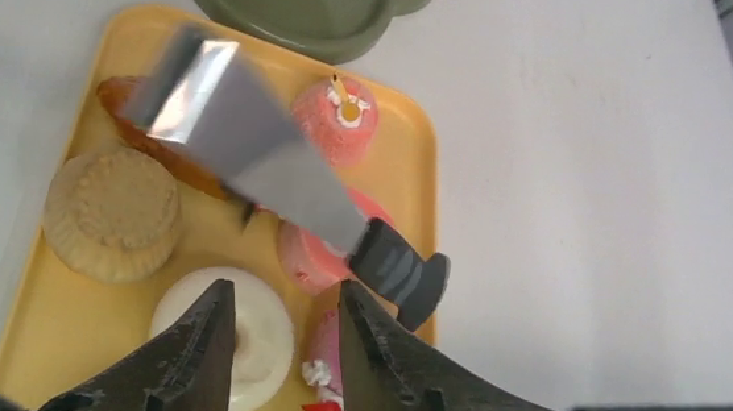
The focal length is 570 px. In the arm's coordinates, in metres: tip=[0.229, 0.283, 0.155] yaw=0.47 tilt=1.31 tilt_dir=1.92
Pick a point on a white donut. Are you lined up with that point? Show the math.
White donut: pixel (263, 340)
Going straight down, the gripper lands at: (170, 369)
Gap right in the image ≈ 0.036 m
Gap up in the image ≈ 0.011 m
Image right, in the arm's axes = (cos(yaw), sin(yaw)) = (cos(0.47), sin(0.47)) = (0.892, 0.453)
Image up, in the arm's axes = (-sin(yaw), cos(yaw)) = (-0.453, 0.892)
Move = gap right × image right + gap up × image up = 0.036 × (0.892, 0.453) + 0.011 × (-0.453, 0.892) = (0.027, 0.026) m
Target = tip + move = (0.229, 0.283) + (0.027, 0.026) = (0.256, 0.309) m
Length of the move = √(0.027² + 0.026²) = 0.037 m
Lined up (within 0.02 m)? 0.037 ≥ 0.02, so no
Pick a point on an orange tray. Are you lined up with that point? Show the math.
Orange tray: pixel (77, 324)
Going straight down, the gripper lands at: (170, 369)
Gap right in the image ≈ -0.047 m
Gap up in the image ≈ 0.018 m
Image right, in the arm's axes = (cos(yaw), sin(yaw)) = (cos(0.47), sin(0.47)) = (0.892, 0.453)
Image up, in the arm's axes = (-sin(yaw), cos(yaw)) = (-0.453, 0.892)
Move = gap right × image right + gap up × image up = -0.047 × (0.892, 0.453) + 0.018 × (-0.453, 0.892) = (-0.050, -0.005) m
Target = tip + move = (0.229, 0.283) + (-0.050, -0.005) = (0.179, 0.278) m
Length of the move = √((-0.050)² + (-0.005)²) = 0.050 m
Lined up (within 0.02 m)? 0.050 ≥ 0.02, so no
